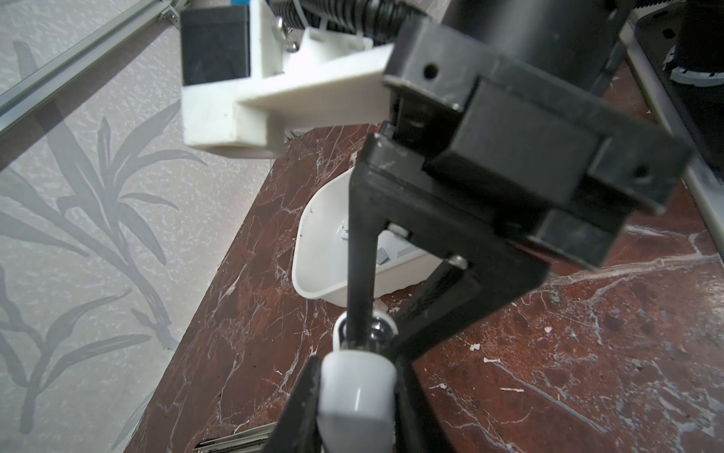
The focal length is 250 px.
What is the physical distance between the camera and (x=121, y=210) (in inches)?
19.58

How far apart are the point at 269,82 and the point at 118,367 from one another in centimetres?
63.1

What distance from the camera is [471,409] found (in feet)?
0.64

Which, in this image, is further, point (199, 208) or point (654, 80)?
point (199, 208)

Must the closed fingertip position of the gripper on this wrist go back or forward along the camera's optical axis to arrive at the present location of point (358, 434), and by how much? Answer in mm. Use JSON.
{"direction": "back", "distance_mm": 23}

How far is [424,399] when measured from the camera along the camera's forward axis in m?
0.07

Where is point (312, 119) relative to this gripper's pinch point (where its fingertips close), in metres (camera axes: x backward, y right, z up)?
(-0.012, -0.020, 0.092)

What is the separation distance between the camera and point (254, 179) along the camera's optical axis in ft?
2.39

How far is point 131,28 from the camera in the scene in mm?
516

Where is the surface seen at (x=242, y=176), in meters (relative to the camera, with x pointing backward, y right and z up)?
(-0.702, -0.328, 0.126)

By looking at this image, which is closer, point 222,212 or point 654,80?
point 654,80

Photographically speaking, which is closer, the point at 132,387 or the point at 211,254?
the point at 132,387

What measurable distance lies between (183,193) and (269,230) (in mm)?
234

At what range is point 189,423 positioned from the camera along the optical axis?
37.1cm

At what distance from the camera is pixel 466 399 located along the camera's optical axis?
200 millimetres

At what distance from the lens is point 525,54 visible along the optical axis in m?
0.07

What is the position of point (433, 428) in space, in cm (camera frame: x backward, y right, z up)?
(-6.2, 1.8, -4.6)

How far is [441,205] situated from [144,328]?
649 millimetres

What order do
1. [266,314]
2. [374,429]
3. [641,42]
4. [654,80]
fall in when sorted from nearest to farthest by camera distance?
[374,429]
[654,80]
[641,42]
[266,314]

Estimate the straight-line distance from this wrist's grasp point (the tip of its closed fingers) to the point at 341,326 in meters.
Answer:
0.02

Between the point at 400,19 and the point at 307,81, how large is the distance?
33mm

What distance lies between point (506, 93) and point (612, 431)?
211mm

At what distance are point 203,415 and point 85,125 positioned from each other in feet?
1.73

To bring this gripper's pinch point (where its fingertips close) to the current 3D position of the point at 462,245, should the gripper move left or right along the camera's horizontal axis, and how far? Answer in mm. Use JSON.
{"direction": "right", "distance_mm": 32}

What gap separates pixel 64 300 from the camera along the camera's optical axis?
1.398 feet

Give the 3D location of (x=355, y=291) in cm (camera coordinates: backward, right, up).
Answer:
(-9.3, -0.2, -2.3)

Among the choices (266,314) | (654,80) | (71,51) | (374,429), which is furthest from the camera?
(71,51)
